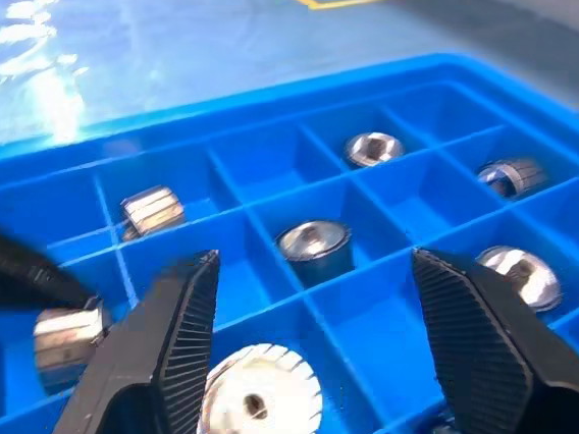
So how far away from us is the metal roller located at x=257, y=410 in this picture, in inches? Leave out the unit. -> 5.3
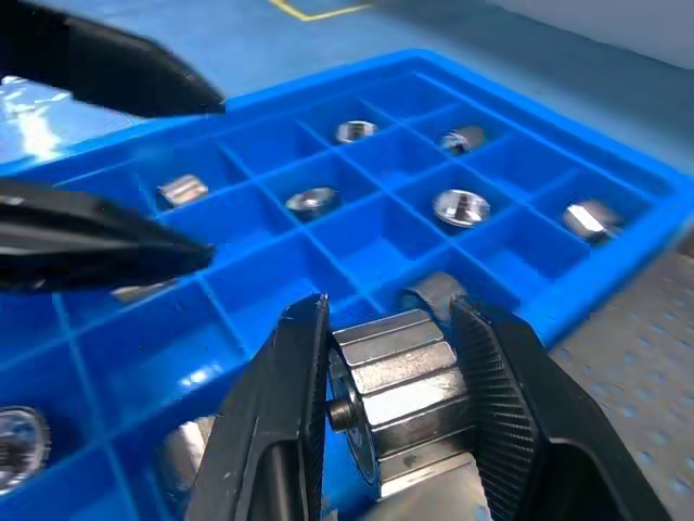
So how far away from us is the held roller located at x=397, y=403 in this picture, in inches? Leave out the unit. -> 3.1
